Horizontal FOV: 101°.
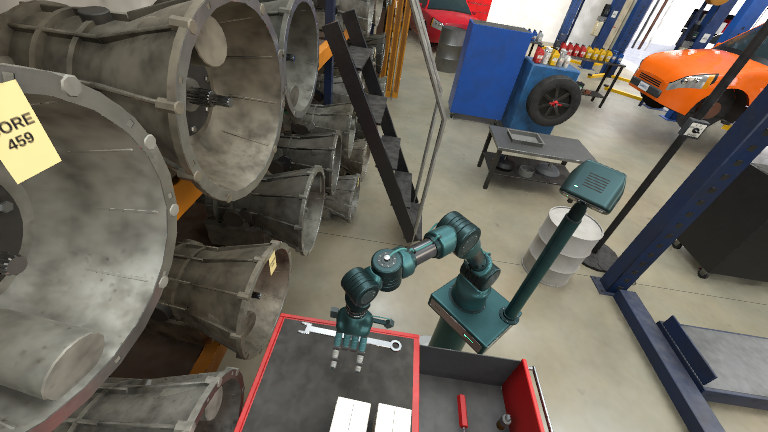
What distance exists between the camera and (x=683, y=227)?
225.0 cm

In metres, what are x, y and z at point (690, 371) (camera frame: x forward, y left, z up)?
(2.103, -2.008, -1.019)

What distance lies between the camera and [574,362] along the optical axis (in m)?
2.187

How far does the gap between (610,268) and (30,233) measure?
10.971ft

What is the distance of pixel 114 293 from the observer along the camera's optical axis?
54.4 cm

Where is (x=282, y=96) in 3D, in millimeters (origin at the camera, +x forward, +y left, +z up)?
(971, 307, 361)

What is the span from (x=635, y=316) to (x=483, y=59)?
12.703ft

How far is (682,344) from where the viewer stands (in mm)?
2184

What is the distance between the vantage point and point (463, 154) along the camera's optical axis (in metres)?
4.392

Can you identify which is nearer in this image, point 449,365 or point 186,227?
point 449,365

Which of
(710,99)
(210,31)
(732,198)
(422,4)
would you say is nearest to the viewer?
(210,31)

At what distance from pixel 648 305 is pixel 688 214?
924mm

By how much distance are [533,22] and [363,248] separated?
14.760m

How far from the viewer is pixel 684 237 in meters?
3.219

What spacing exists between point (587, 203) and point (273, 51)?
3.238 feet

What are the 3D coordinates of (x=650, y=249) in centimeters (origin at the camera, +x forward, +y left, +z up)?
(239.8, -199.1, -25.0)

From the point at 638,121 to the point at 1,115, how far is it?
8.653 meters

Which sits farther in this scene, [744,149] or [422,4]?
[422,4]

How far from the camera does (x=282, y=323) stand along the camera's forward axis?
106.5 cm

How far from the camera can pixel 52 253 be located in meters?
0.524

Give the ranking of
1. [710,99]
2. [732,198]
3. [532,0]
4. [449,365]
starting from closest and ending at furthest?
[449,365] < [710,99] < [732,198] < [532,0]

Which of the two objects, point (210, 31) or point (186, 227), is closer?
point (210, 31)

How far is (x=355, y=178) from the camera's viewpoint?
9.070ft
